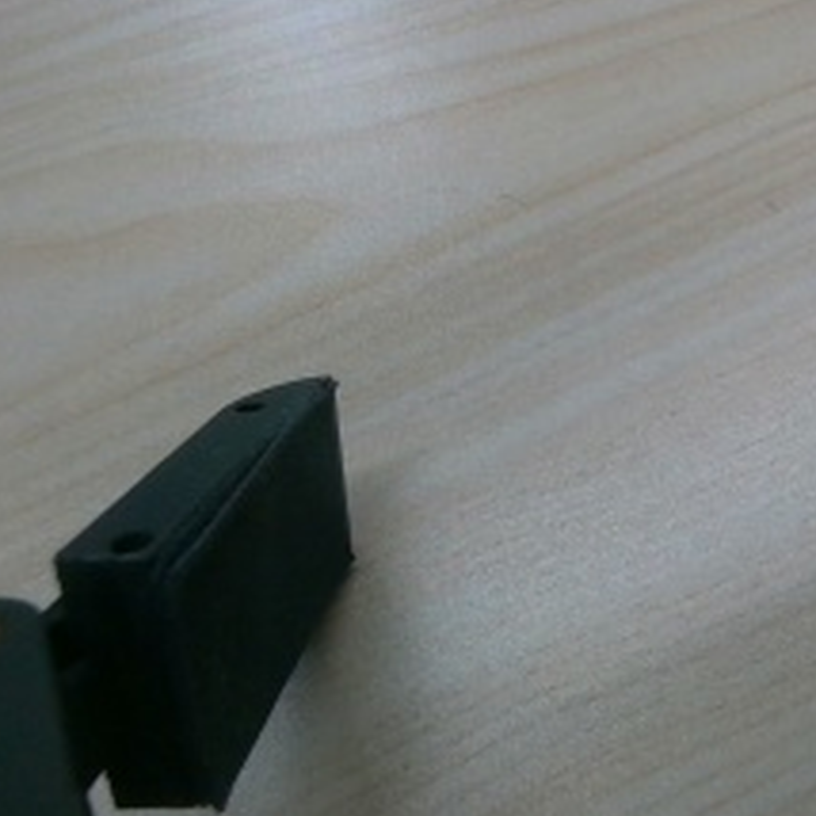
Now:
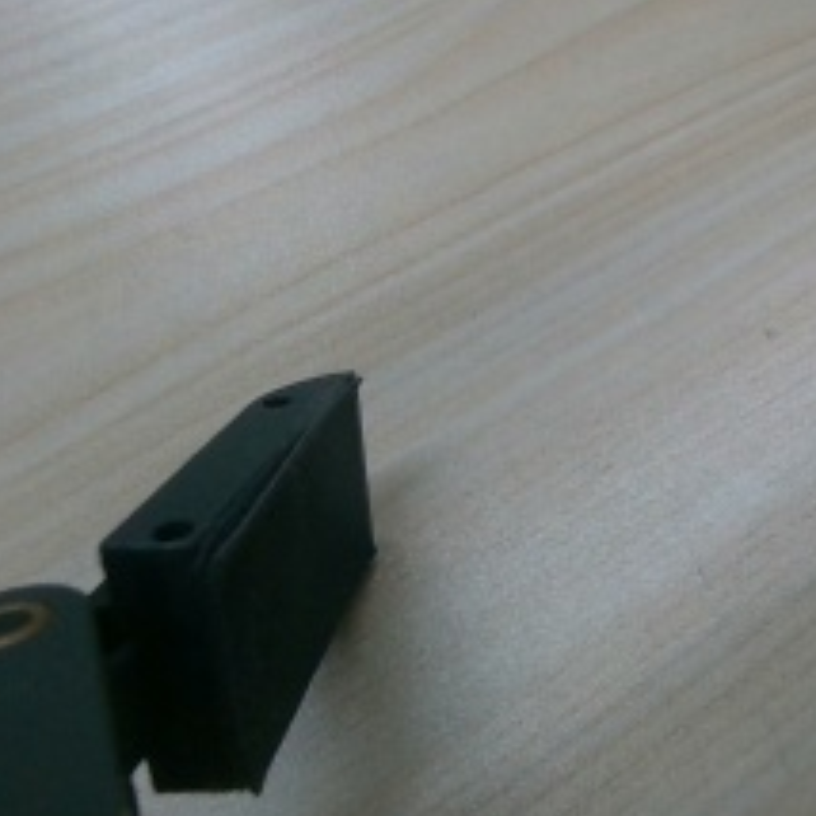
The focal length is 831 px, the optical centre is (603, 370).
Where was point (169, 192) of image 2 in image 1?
[675, 10]
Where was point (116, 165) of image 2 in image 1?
out of view
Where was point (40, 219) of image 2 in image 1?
[568, 19]
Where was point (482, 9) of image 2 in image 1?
out of view
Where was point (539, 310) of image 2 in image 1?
out of view
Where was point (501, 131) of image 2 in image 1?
out of view
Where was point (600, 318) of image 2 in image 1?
out of view
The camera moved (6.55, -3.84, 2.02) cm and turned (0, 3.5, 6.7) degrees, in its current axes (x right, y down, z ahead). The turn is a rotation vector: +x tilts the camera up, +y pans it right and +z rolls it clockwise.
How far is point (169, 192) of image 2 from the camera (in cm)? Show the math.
In image 1: (675, 10)
Lens distortion: small
With the camera's turn undone = (675, 10) rotated by (0, -3.5, -6.7) degrees = (582, 8)
Parallax in x = 582 - 169 = 413 px
Pixels from centre = 582 - 603 = -21 px
Depth = (focal length * move right - pixels from centre * move ahead) / parallax = (831 * 6.55 - (-21) * 2.02) / 413 = (5443.05 - (-42.42)) / 413 = 5485.47 / 413 = 13.3 cm
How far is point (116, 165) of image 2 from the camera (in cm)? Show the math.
In image 1: out of view, so can't triangulate
Estimated depth ≈ 13.4 cm
